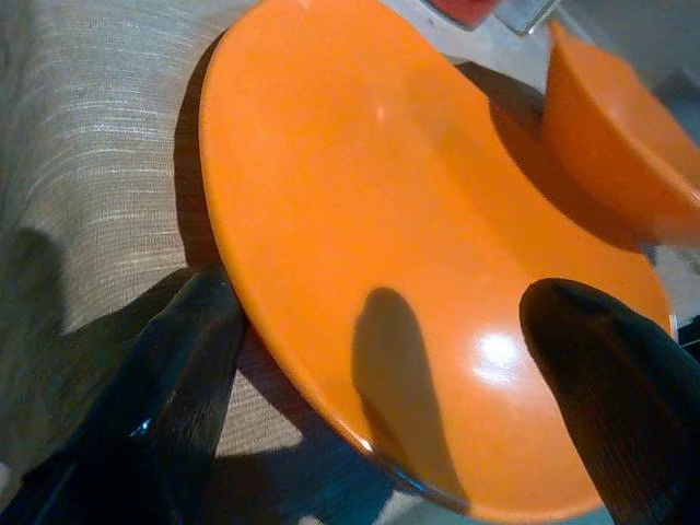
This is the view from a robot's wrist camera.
- From this vantage point, how far off is the spot at x=458, y=500? Tell me briefly.
- 9.9 cm.
- From this vantage point, how far off is the spot at x=155, y=48? Tell me briefly.
- 14.4 cm.
- From this vantage point, how far off is the spot at x=102, y=186? Tell me briefly.
- 11.0 cm.
- From this vantage point, how far off is the spot at x=416, y=295? Tell me briefly.
- 13.8 cm.
